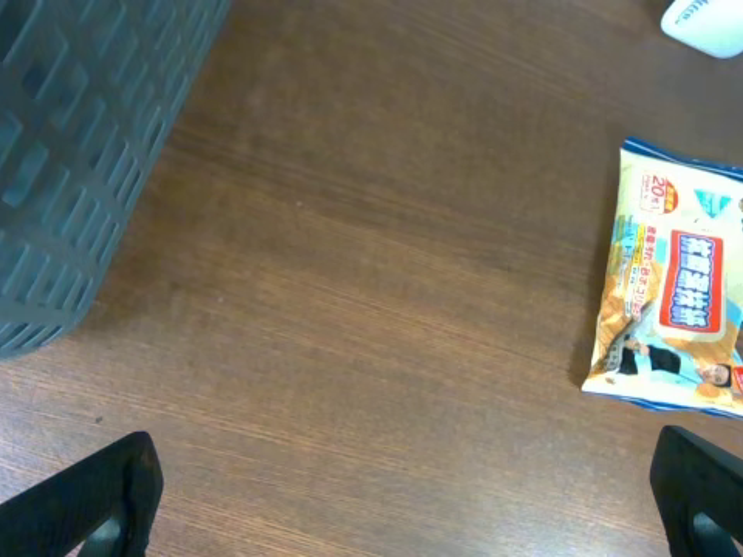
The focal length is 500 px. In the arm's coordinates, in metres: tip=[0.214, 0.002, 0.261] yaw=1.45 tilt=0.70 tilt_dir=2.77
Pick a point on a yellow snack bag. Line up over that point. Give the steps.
Yellow snack bag: at (667, 365)
Going straight down, the gripper lands at: (327, 407)
Error right in the image: about 0.253 m
Error up in the image: about 0.033 m
Image right, in the arm's axes = (cos(yaw), sin(yaw)) = (cos(1.45), sin(1.45)) = (0.121, 0.993)
Image up, in the arm's axes = (-sin(yaw), cos(yaw)) = (-0.993, 0.121)
Move = error right * image right + error up * image up = 0.253 * (0.121, 0.993) + 0.033 * (-0.993, 0.121) = (-0.002, 0.255) m
Goal = tip + move = (0.214, 0.002) + (-0.002, 0.255) = (0.212, 0.257) m
Length of the move = sqrt((-0.002)^2 + 0.255^2) = 0.255 m
Lined up before moving (within 0.02 m)? 0.255 >= 0.02, so no
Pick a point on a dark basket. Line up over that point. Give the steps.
Dark basket: at (53, 78)
Going straight down, the gripper lands at: (327, 407)
Error right in the image: about -0.117 m
Error up in the image: about 0.124 m
Image right, in the arm's axes = (cos(yaw), sin(yaw)) = (cos(1.45), sin(1.45)) = (0.121, 0.993)
Image up, in the arm's axes = (-sin(yaw), cos(yaw)) = (-0.993, 0.121)
Move = error right * image right + error up * image up = -0.117 * (0.121, 0.993) + 0.124 * (-0.993, 0.121) = (-0.137, -0.101) m
Goal = tip + move = (0.214, 0.002) + (-0.137, -0.101) = (0.077, -0.099) m
Length of the move = sqrt((-0.137)^2 + (-0.101)^2) = 0.170 m
Lined up before moving (within 0.02 m)? 0.170 >= 0.02, so no
